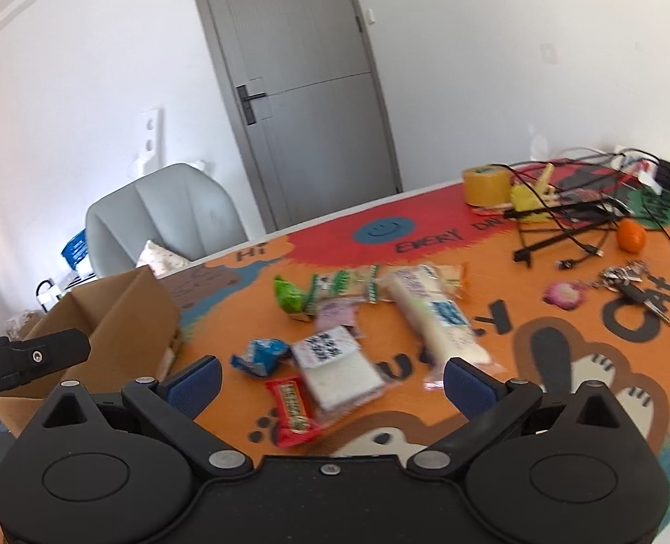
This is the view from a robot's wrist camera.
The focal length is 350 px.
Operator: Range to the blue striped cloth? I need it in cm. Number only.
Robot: no blue striped cloth in view
Operator: Where in the image can you see a yellow tape roll?
Robot: (484, 185)
Operator: Measure how far the spot at pixel (362, 198) and the green packet at (288, 294) are from each other. I need it in cm. Number only.
Robot: 185.1
Operator: How far off is the long white roll from whoever took this picture? I need it in cm. Number only.
Robot: 26.2
Operator: How far does the blue packet at (258, 357) lie from the point of view of this shot? I need it in cm. Number only.
Robot: 29.8
